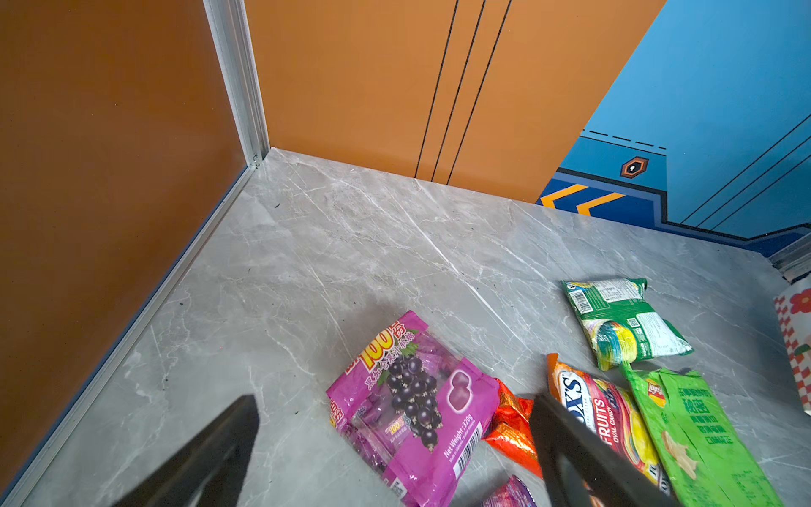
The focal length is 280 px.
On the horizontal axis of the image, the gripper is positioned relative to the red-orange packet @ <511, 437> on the left.
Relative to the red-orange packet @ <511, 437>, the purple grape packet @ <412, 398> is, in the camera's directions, 11.0 centimetres to the left, 5.4 centimetres up and 2.9 centimetres back.
